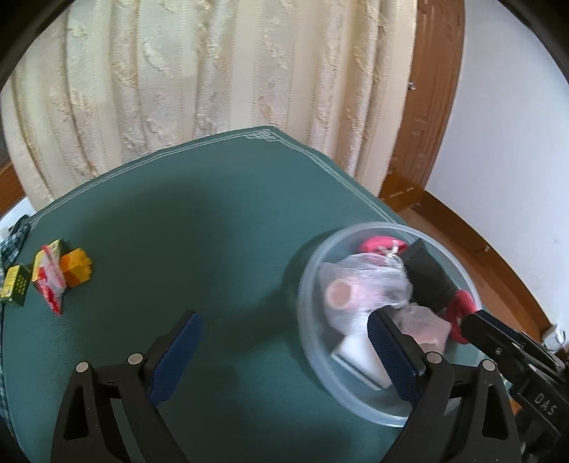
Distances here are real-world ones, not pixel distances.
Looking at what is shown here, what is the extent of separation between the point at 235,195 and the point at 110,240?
208mm

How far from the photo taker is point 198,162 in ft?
1.29

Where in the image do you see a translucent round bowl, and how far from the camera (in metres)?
[313,274], 0.197 metres

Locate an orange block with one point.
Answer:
(76, 272)

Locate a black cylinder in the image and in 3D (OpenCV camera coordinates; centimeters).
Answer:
[427, 274], at (14.2, 2.5, 18.6)

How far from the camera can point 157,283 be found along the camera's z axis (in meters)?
0.21

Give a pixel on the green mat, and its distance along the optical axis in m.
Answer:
[178,232], 0.266 m

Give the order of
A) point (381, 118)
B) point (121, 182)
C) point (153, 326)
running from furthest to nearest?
point (381, 118)
point (121, 182)
point (153, 326)

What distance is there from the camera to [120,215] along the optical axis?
0.28m

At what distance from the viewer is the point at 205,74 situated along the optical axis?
34.1 cm

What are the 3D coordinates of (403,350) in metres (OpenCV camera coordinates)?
(0.047, 0.041, 0.072)

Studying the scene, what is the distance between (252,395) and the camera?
15.2 centimetres

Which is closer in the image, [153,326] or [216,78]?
[153,326]

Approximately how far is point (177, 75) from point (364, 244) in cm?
52.3

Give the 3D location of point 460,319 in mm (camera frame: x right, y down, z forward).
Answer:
(194, 77, 177)

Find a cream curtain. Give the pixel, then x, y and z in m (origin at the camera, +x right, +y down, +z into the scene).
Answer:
[213,78], at (-0.160, -0.383, 0.361)

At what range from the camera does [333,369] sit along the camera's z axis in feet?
0.48

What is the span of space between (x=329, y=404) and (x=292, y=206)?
0.25 m

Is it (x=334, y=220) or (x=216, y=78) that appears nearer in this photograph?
(x=334, y=220)

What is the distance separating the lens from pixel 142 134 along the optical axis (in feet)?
1.22

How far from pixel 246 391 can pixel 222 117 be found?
1.841ft

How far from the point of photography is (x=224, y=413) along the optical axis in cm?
13.8
